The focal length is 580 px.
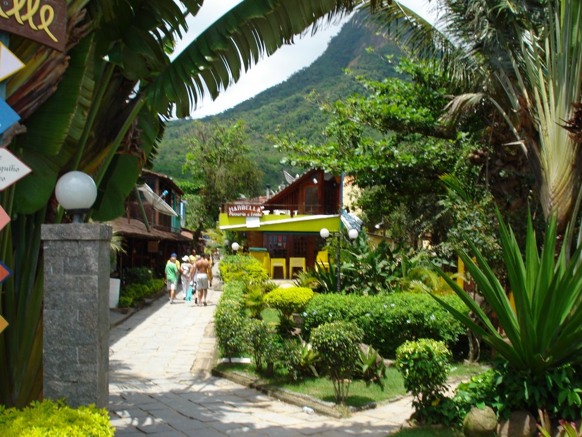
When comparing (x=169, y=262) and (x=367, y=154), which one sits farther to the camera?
(x=169, y=262)

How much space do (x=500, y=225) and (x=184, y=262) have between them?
17.9 metres

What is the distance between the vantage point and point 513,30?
9.64 m

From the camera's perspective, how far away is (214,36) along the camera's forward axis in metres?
5.87

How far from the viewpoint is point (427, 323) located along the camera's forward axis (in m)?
9.97

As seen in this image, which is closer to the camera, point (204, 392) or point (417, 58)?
point (204, 392)

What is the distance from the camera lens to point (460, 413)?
597 centimetres

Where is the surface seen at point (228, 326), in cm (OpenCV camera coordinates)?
(-104, 180, 969)

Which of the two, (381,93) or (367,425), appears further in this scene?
(381,93)

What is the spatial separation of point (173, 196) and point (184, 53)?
2976 cm

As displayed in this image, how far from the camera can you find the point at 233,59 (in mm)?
6095

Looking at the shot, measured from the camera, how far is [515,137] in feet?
35.0

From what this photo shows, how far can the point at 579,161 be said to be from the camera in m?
7.67

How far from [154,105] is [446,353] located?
4.11m

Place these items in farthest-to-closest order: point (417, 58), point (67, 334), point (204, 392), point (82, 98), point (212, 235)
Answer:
point (212, 235) → point (417, 58) → point (204, 392) → point (82, 98) → point (67, 334)

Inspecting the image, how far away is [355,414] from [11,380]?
12.9 feet

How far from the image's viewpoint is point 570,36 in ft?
25.2

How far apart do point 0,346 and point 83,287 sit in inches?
49.9

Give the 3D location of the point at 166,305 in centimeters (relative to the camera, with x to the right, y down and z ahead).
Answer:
(-417, 290, 1945)

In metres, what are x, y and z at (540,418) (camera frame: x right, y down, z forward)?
(2.24, 1.79, 5.22)

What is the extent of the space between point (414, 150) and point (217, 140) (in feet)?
93.8

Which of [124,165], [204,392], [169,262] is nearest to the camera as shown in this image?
[124,165]

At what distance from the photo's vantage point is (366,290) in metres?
12.8
